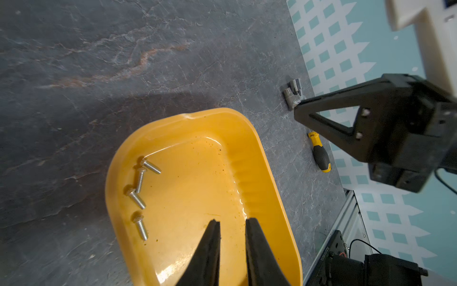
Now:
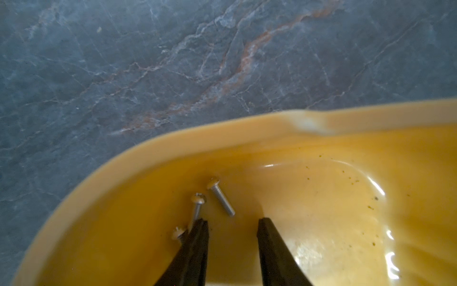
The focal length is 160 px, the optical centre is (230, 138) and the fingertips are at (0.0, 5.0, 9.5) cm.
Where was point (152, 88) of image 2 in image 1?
[77, 62]
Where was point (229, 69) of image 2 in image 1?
[133, 62]
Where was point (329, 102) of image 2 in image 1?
[187, 86]
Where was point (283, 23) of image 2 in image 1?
[161, 47]
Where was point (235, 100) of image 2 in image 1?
[139, 79]
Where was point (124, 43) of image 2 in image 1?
[47, 28]
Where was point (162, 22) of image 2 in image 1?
[82, 25]
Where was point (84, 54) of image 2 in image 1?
[1, 25]
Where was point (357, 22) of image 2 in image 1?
[195, 56]
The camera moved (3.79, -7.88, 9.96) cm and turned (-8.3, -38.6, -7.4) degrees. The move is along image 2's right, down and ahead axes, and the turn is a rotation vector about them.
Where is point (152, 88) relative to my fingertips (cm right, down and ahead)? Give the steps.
In image 1: (77, 62)
Lens distortion: small
Without the rotation = (77, 62) rotated by (8.3, 38.6, 7.4) degrees = (220, 48)
Disparity in x = 220 − 152 = 68 px
Pixels from centre = 220 − 230 = -10 px
Depth = (focal length × move right − pixels from centre × move ahead) / disparity = (160 × 3.79 − (-10) × 9.96) / 68 = (606.4 − (-99.6)) / 68 = 706 / 68 = 10.4 cm
Right of the camera ≈ -5.1 cm
Down from the camera ≈ -3.1 cm
Offset = (right, down, depth) − fingertips = (-5.1, -3.1, 10.4) − (0.0, 5.0, 9.5) = (-5.1, -8.1, 0.9) cm
Would closing now pinch that exact spot? no
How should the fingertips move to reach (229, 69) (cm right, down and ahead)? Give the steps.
In image 1: (133, 62)
Lens distortion: small
Without the rotation = (133, 62) rotated by (8.3, 38.6, 7.4) degrees = (259, 39)
Disparity in x = 259 − 229 = 30 px
Pixels from centre = 259 − 230 = 29 px
Depth = (focal length × move right − pixels from centre × move ahead) / disparity = (160 × 3.79 − 29 × 9.96) / 30 = (606.4 − 288.84) / 30 = 317.56 / 30 = 10.6 cm
Right of the camera ≈ -0.1 cm
Down from the camera ≈ -4.3 cm
Offset = (right, down, depth) − fingertips = (-0.1, -4.3, 10.6) − (0.0, 5.0, 9.5) = (-0.1, -9.3, 1.1) cm
Would closing now pinch that exact spot? no
